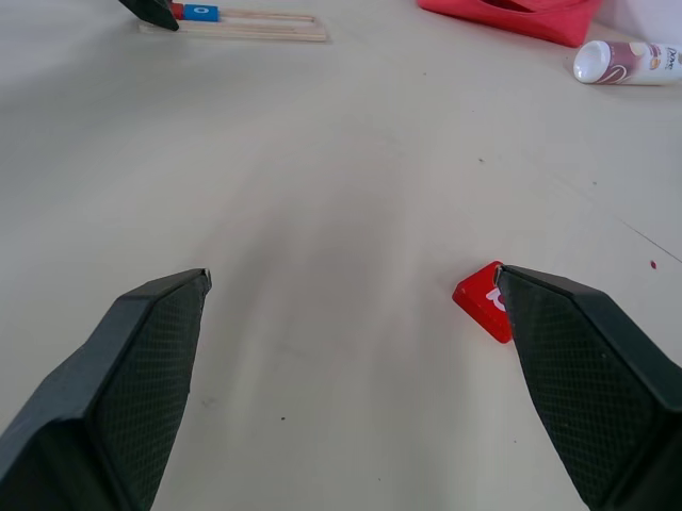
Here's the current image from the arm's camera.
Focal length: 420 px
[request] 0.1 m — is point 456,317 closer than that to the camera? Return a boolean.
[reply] false
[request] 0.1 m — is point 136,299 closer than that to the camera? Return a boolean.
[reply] true
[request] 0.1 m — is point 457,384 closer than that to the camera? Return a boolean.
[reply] false
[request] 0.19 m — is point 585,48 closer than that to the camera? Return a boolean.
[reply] false
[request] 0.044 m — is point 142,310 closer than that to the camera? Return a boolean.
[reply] false
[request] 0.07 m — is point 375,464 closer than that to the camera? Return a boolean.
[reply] false
